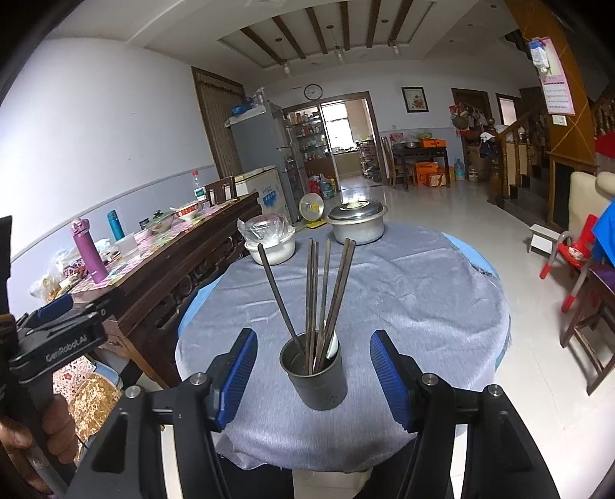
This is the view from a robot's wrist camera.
the metal pot at (357, 220) how wide
In centimetres, please. Tell me briefly.
Answer:
17.2 centimeters
Which is more close to camera, the metal pot at (357, 220) or the grey metal utensil holder at (323, 390)? Answer in a sentence.
Answer:
Pretty sure it's the grey metal utensil holder.
Estimate how far from the lens the white bowl at (278, 253) is. In centimetres, please. Tell me briefly.
Answer:
Somewhere near 77.0 centimeters.
